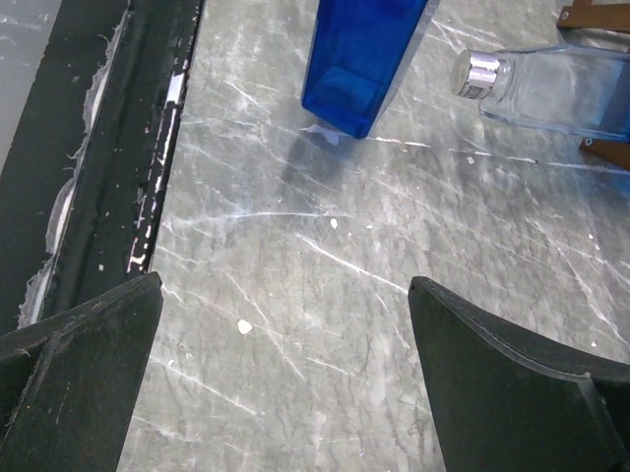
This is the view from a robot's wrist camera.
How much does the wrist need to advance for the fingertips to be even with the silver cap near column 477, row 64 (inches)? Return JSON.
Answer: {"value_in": 8.3}
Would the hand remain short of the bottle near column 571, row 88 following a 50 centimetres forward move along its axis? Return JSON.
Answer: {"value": false}
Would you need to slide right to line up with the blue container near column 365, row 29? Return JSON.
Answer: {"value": true}
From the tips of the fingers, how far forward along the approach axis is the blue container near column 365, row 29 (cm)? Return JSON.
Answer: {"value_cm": 18.1}
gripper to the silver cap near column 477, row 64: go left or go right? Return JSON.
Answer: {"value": "right"}
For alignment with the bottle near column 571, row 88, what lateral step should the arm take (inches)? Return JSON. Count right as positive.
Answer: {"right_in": 8.1}
